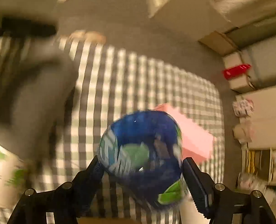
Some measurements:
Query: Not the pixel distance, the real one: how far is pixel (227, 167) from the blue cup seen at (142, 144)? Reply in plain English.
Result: Measured in 3D, the distance from pixel (227, 167) to the blue cup seen at (142, 144) is 1.55m.
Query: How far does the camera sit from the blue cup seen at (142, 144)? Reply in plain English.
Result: The depth at the blue cup seen at (142, 144) is 0.10m.
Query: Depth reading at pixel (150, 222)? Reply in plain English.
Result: The camera sees pixel (150, 222) at a depth of 0.17m.
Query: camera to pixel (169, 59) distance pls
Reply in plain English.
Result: The camera is separated from pixel (169, 59) by 1.01m.
